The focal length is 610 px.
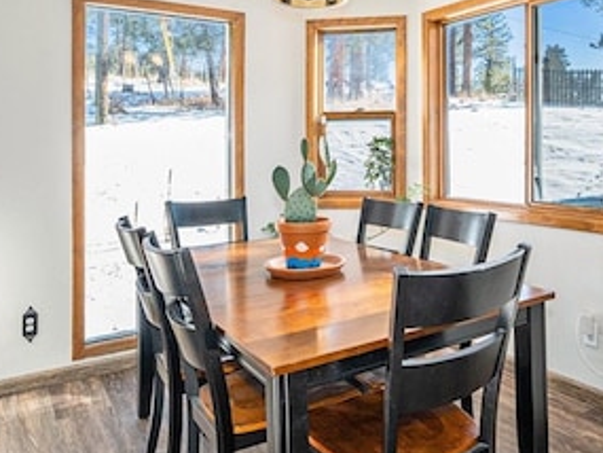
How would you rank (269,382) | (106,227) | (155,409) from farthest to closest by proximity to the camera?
(106,227), (155,409), (269,382)

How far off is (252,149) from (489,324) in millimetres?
2570

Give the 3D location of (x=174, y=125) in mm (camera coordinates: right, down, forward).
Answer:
(-746, -633, 3878)

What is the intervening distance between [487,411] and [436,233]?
0.94 meters

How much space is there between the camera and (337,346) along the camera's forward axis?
1.57 meters

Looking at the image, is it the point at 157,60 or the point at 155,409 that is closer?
the point at 155,409

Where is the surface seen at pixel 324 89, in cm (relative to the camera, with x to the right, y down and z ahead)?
(17, -94, 414)

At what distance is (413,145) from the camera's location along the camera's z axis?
12.8ft

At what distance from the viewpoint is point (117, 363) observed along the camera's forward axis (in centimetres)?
375

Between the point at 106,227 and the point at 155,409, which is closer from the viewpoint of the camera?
the point at 155,409

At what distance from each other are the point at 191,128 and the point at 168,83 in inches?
11.9

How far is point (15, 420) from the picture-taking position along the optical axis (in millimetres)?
3190

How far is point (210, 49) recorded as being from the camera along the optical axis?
3891mm

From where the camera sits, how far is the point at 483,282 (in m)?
1.46

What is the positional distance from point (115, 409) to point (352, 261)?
1.41 m

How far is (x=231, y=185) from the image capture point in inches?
159

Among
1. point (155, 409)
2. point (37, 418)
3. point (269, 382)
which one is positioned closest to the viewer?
point (269, 382)

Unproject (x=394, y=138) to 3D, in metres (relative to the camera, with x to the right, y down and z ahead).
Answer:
(0.63, -0.59, 3.98)

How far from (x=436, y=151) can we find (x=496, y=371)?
7.48 ft

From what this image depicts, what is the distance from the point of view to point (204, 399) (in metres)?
2.21

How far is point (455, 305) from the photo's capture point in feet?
4.76

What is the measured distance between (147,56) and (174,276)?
2.35m

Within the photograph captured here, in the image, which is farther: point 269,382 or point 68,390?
point 68,390
